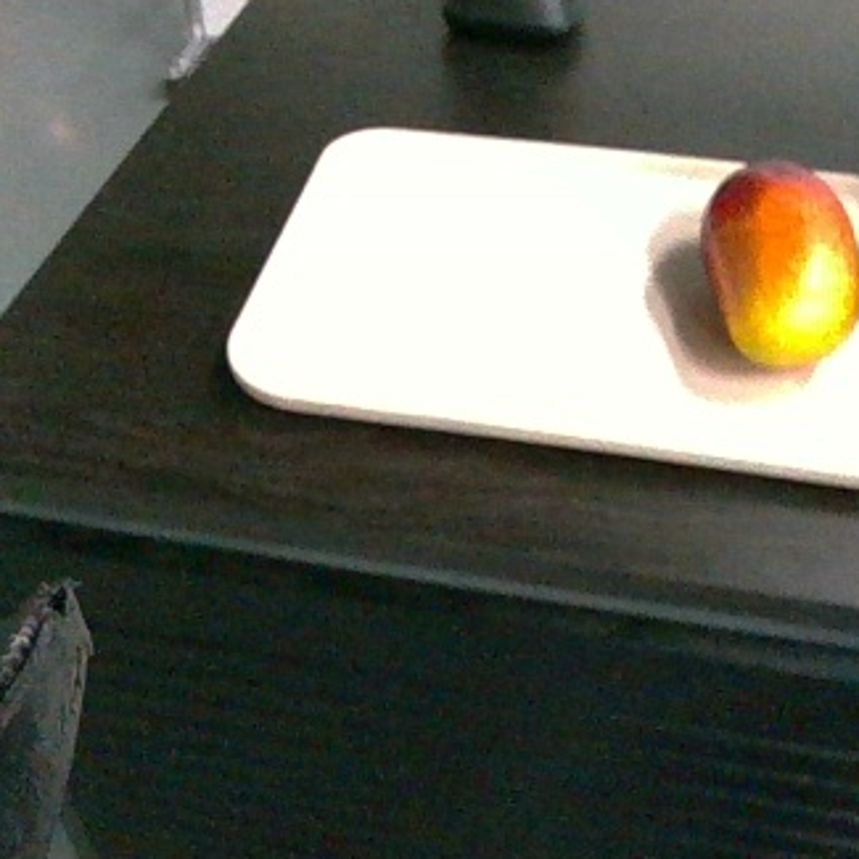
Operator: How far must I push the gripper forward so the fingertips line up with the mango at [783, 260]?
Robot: Approximately 312 mm
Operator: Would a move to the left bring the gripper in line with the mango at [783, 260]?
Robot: No
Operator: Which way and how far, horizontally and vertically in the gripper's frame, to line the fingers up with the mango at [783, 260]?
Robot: Right 142 mm / down 104 mm
